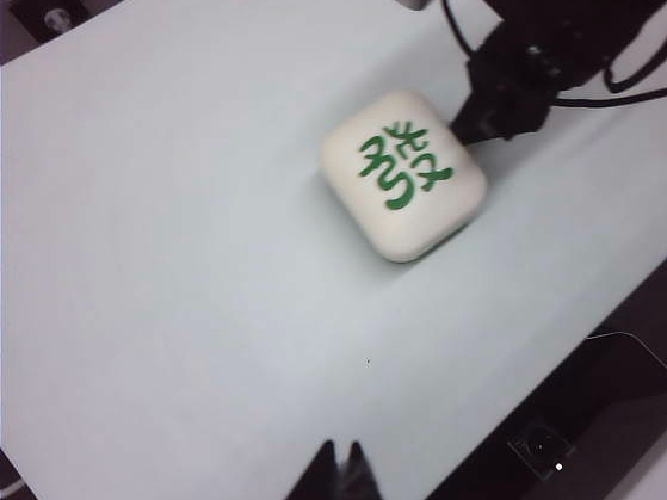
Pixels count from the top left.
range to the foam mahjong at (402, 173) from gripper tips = 0.292 meters
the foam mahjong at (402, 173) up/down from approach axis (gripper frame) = down by 0.058 meters
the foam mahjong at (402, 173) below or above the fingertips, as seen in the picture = above
